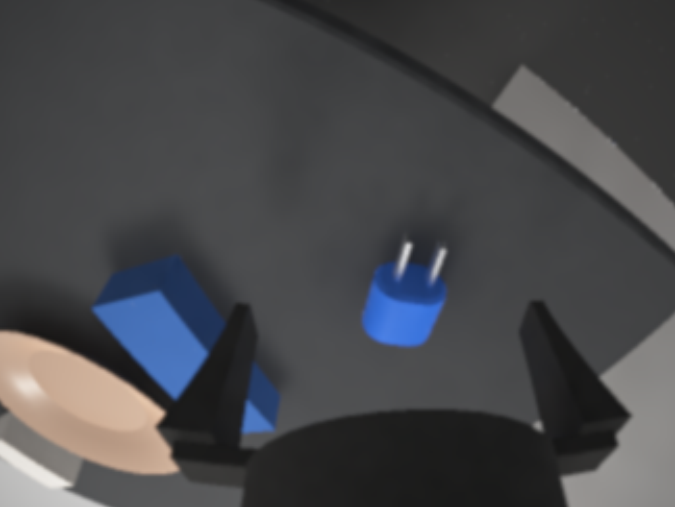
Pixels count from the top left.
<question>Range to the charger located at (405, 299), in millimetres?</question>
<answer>156 mm</answer>
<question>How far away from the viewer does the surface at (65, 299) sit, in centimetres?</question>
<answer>20.2 cm</answer>
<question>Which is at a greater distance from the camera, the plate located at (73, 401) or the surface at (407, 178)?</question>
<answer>The plate located at (73, 401)</answer>
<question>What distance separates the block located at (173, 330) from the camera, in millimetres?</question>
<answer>173 mm</answer>
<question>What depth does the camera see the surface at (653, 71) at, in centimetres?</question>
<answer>90.3 cm</answer>
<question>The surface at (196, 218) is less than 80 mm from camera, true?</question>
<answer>No</answer>
